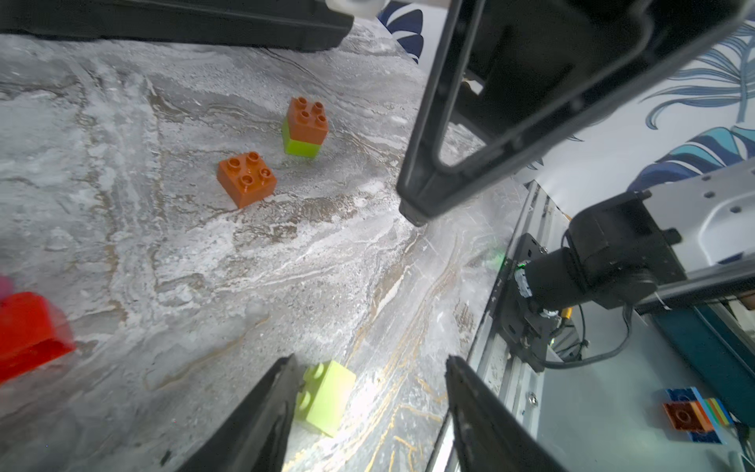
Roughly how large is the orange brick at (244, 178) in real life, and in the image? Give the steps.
Real size ≈ 3.4 cm
Edges: (227, 191), (264, 164)
Apparent size = √((264 − 227)² + (191 − 164)²) = 46 px
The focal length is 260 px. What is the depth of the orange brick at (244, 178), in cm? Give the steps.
Depth = focal length × real size ÷ apparent size = 260 × 3.4 ÷ 46 = 19.2 cm
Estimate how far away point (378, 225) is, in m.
0.274
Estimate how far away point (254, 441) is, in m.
0.061
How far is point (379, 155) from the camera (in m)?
0.327
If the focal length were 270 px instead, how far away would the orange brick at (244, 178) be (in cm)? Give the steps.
Depth = focal length × real size ÷ apparent size = 270 × 3.4 ÷ 46 = 20.0 cm
